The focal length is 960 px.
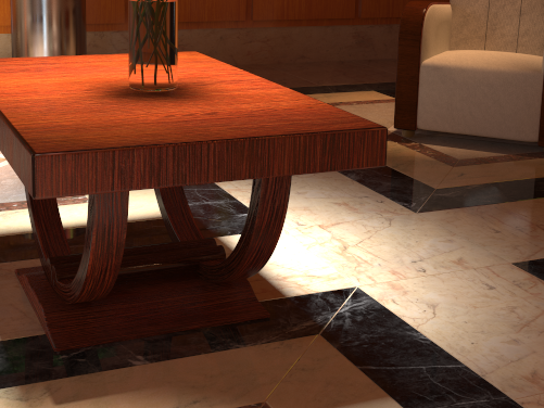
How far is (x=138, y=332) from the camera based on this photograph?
225 cm

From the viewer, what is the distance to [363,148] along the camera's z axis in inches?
77.3

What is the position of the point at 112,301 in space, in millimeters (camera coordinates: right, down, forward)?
(-381, 230, 2335)

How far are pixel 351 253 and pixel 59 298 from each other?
0.89m

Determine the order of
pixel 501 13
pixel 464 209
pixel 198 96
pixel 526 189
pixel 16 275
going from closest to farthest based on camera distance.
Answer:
1. pixel 198 96
2. pixel 16 275
3. pixel 464 209
4. pixel 526 189
5. pixel 501 13

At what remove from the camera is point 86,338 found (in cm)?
221

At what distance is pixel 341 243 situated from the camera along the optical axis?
290 cm

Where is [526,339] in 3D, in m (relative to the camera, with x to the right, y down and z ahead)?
(0.60, 0.31, 2.29)

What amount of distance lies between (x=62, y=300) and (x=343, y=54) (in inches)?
178

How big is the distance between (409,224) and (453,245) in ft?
0.74

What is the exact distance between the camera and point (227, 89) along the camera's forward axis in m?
2.35

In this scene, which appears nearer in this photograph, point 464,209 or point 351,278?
point 351,278

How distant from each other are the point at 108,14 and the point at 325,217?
3088mm

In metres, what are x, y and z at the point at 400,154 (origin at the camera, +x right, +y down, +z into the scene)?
(0.53, -0.21, 3.99)

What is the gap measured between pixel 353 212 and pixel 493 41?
1.57 metres

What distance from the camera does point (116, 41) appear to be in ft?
19.2

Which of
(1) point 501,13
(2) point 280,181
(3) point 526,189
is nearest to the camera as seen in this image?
(2) point 280,181

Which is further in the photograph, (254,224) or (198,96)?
(198,96)

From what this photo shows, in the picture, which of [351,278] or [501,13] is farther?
[501,13]

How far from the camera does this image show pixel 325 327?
2.33m

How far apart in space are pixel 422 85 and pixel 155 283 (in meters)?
2.09

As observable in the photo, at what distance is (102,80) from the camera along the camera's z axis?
7.95 ft

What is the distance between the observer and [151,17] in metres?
2.23
